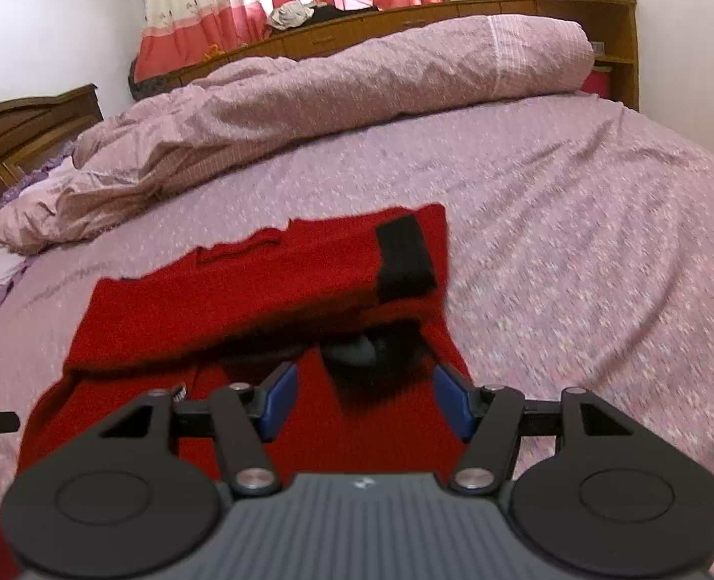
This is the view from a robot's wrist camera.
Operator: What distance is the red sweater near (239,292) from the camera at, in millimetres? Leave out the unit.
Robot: 331
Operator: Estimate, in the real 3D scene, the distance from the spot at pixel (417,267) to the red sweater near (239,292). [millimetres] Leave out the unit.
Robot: 166
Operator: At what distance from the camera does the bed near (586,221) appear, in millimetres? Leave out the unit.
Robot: 315
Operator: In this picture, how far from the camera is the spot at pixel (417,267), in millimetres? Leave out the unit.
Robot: 260
